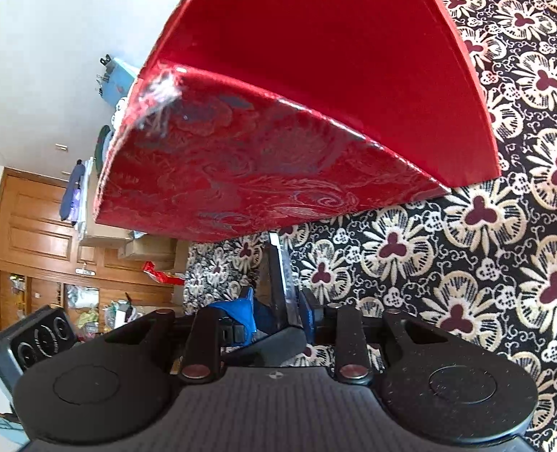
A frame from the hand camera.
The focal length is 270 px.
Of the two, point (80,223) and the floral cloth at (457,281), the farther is point (80,223).
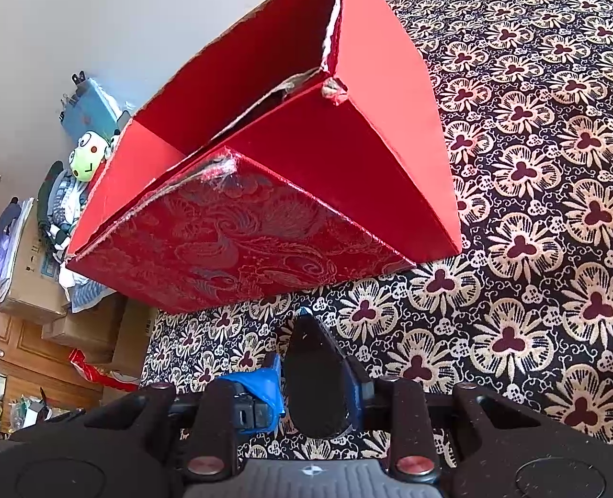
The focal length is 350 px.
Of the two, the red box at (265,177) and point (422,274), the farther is point (422,274).
